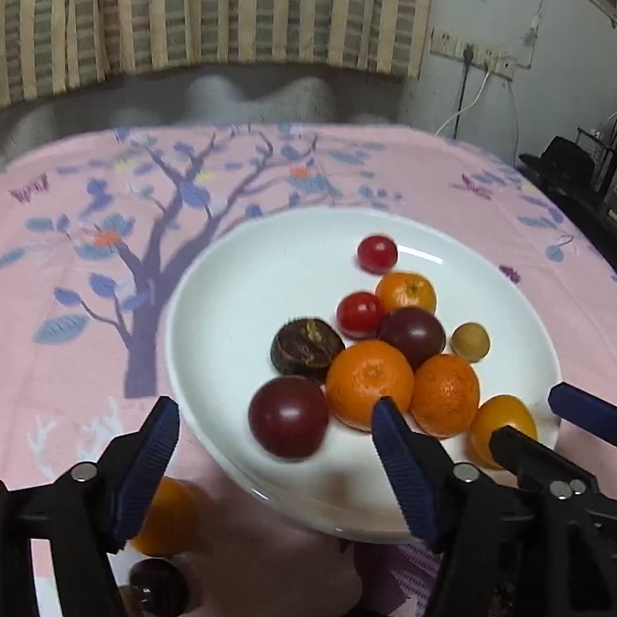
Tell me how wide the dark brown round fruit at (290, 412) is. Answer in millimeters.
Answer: 36 millimeters
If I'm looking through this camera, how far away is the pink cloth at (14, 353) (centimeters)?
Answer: 20.3 centimeters
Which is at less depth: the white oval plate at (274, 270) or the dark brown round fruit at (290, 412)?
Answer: the dark brown round fruit
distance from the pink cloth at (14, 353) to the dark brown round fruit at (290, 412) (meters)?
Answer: 0.203 meters
